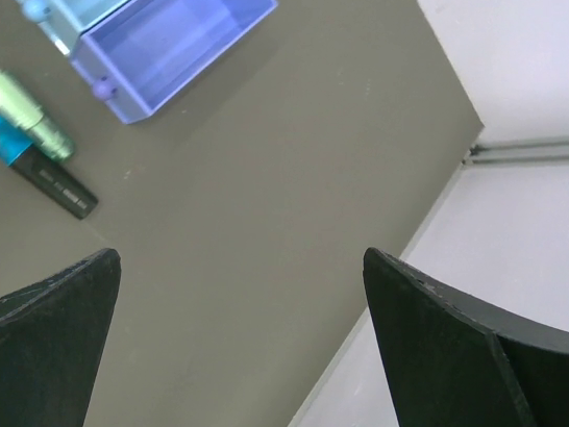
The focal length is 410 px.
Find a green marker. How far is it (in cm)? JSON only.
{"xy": [4, 94], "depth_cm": 32.5}
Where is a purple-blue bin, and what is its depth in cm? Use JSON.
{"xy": [145, 52], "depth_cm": 38.7}
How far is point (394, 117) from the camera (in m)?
0.560
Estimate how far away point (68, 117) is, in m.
0.360
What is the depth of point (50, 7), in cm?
30.0
